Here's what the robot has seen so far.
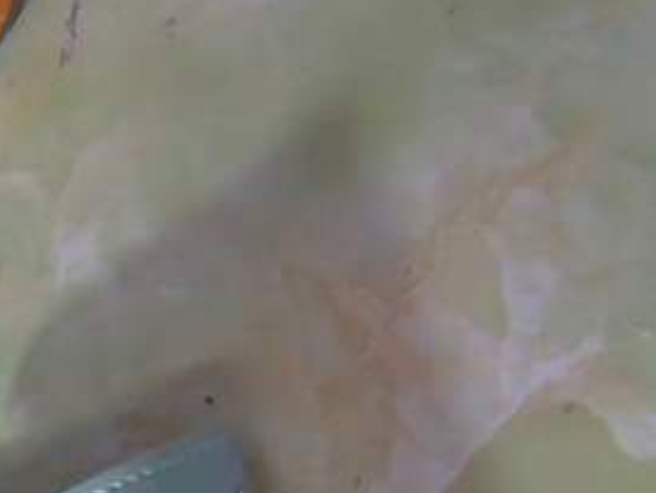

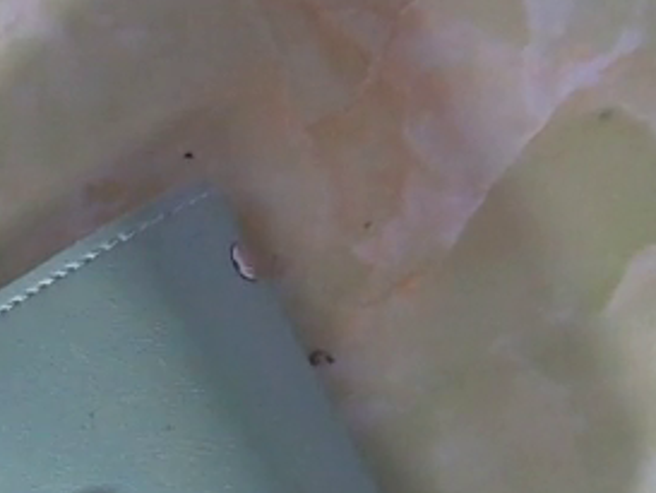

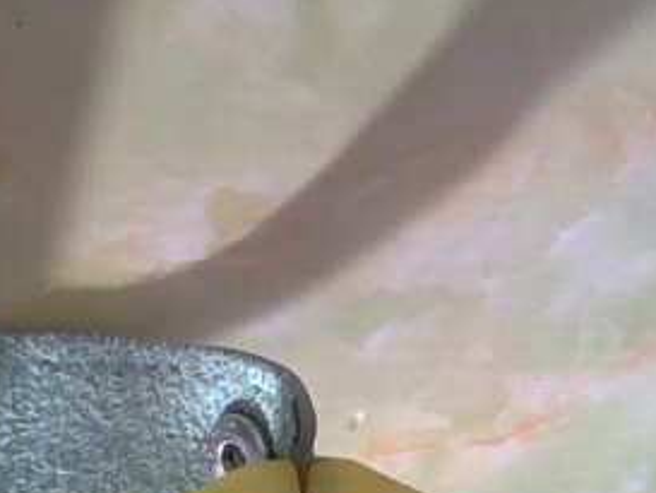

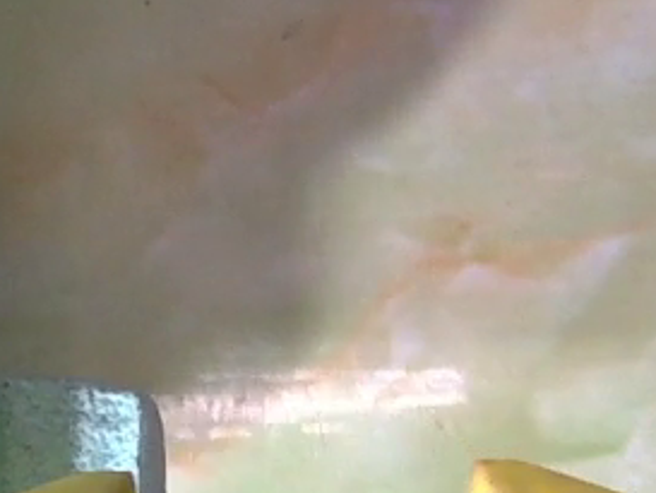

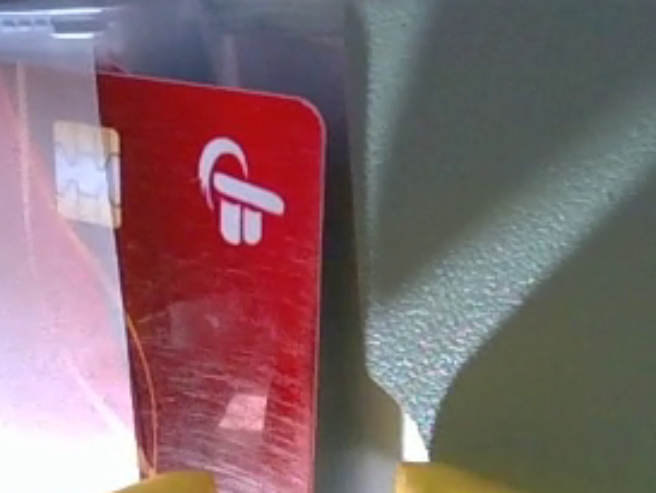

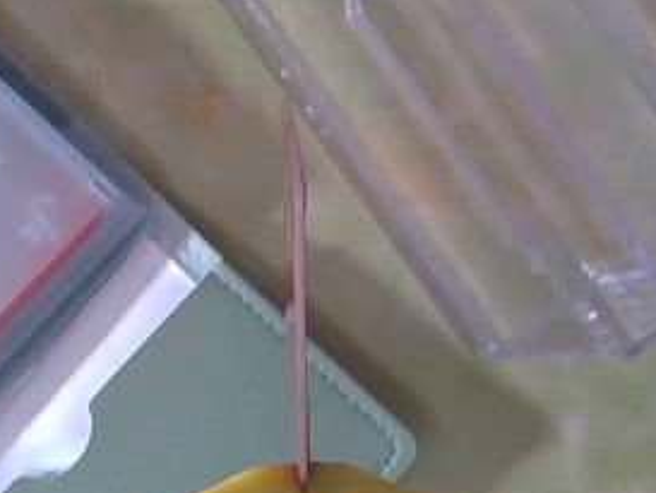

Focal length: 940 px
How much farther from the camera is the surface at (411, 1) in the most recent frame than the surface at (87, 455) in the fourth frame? 81 millimetres
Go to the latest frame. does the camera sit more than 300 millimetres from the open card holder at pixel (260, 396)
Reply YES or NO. NO
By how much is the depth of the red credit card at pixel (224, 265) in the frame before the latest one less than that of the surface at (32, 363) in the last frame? 104 millimetres
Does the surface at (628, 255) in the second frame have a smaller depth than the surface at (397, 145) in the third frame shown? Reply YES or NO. NO
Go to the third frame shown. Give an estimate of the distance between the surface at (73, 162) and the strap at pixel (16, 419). 28 millimetres
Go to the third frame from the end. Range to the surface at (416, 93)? 105 millimetres
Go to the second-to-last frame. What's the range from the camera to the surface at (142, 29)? 91 millimetres
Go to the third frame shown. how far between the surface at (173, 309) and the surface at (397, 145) 32 millimetres
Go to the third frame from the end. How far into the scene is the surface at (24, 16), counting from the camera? 100 millimetres
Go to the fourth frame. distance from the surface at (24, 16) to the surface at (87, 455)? 54 millimetres
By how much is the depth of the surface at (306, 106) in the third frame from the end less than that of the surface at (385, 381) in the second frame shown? 58 millimetres
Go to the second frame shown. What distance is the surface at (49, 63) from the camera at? 167 millimetres
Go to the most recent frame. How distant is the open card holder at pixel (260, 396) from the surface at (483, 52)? 87 millimetres
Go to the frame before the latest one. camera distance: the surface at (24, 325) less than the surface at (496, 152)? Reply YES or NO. NO
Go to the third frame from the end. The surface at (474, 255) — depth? 112 millimetres
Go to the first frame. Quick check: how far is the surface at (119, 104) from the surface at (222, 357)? 60 millimetres
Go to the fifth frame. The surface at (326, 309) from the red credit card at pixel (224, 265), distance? 13 millimetres
